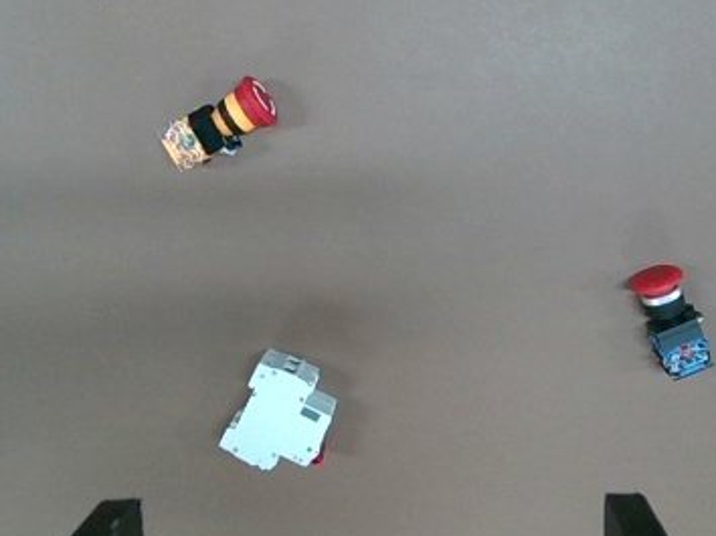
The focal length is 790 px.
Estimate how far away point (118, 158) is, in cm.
57.4
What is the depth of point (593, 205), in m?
0.57
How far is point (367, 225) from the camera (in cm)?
57.9
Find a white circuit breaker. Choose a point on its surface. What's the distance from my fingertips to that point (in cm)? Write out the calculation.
Where the fingertips would meet: pixel (374, 510), depth: about 16.4 cm
White circuit breaker: pixel (284, 423), depth: about 56.7 cm
Ahead = object depth - fingertip depth = 56.7 - 16.4 = 40.3 cm
Right of the fingertips: about -9.2 cm
Down from the fingertips: about 8.4 cm
Distance = sqrt(ahead^2 + right^2 + down^2) = sqrt(40.3^2 + (-9.2)^2 + 8.4^2) = 42.2 cm
